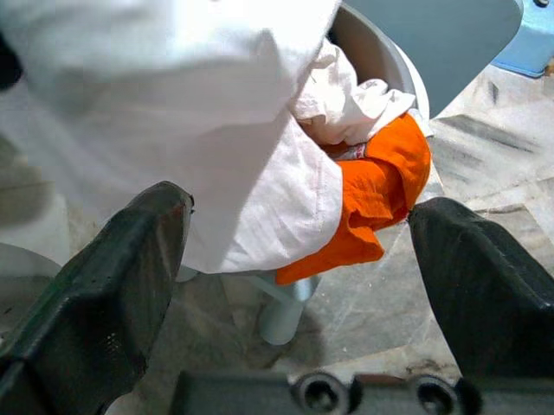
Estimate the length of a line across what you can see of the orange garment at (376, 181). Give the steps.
Actual span ≈ 15.2 cm
Edge pixels: (327, 269), (412, 119)
Span in the image = √((412 − 327)² + (269 − 119)²) = 172 px
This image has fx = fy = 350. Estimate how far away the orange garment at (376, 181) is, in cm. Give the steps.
Depth = focal length × actual span / span in the image = 350 × 15.2 / 172 = 30.9 cm
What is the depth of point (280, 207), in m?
0.249
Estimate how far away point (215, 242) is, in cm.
25.2
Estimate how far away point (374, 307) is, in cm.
83.2
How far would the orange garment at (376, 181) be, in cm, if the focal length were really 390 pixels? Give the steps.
Depth = focal length × actual span / span in the image = 390 × 15.2 / 172 = 34.5 cm
